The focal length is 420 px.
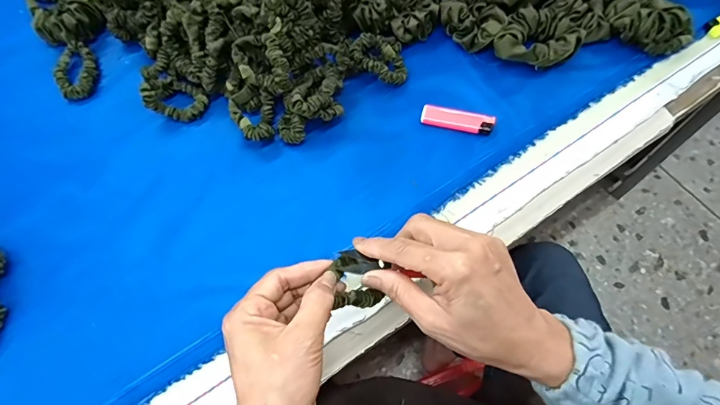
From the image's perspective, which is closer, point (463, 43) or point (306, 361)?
point (306, 361)

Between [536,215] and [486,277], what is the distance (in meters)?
0.20

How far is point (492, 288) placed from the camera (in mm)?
264

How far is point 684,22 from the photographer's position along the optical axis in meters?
0.48

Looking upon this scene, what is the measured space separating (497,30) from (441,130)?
0.493 ft

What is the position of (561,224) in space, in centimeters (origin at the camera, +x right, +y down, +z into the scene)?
(61.6, 6.6, 124.2)

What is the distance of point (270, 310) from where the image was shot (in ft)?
0.93

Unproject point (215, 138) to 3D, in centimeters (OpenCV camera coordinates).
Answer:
(-17.0, -7.5, 49.8)

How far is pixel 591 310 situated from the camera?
1.876ft

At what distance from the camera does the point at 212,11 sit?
18.61 inches

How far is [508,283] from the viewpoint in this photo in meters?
0.27

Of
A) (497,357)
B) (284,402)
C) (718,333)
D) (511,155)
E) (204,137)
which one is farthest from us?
(718,333)

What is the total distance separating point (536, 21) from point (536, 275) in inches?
13.51

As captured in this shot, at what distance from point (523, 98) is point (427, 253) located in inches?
12.02

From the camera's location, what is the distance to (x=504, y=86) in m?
0.50

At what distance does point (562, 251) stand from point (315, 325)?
1.669ft

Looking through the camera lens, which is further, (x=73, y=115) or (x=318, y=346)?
(x=73, y=115)

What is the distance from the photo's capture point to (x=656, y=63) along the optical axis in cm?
50.2

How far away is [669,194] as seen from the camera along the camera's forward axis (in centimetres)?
130.7

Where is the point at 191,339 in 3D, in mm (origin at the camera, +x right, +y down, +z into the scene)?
(-158, 130, 397)

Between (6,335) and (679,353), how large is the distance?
4.558ft

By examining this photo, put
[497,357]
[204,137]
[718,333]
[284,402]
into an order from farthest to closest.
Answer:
[718,333] > [204,137] > [497,357] > [284,402]

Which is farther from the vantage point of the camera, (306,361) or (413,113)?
(413,113)
